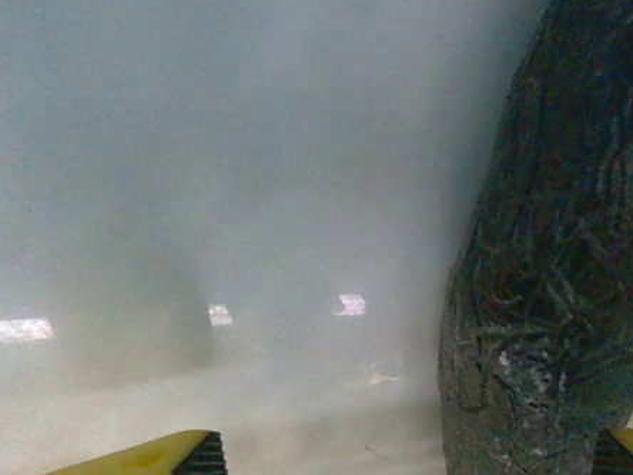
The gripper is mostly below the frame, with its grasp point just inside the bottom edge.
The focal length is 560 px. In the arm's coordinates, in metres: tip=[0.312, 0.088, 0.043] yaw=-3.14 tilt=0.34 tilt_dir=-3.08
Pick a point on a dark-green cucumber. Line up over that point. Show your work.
Dark-green cucumber: at (585, 220)
Where the gripper would land: (362, 361)
Gap right in the picture ≈ 0.029 m
Gap up in the picture ≈ 0.038 m
Picture right, in the arm's axes = (cos(yaw), sin(yaw)) = (cos(-3.14), sin(-3.14)) = (-1.000, -0.002)
Picture up, in the arm's axes = (-sin(yaw), cos(yaw)) = (0.002, -1.000)
Move = gap right · picture right + gap up · picture up = 0.029 · (-1.000, -0.002) + 0.038 · (0.002, -1.000) = (-0.029, -0.038) m
New position = tip + move = (0.312, 0.088) + (-0.029, -0.038) = (0.283, 0.050) m
Length of the move = √((-0.029)² + (-0.038)²) = 0.048 m
Lined up to begin with (within 0.02 m)? 0.048 ≥ 0.02, so no
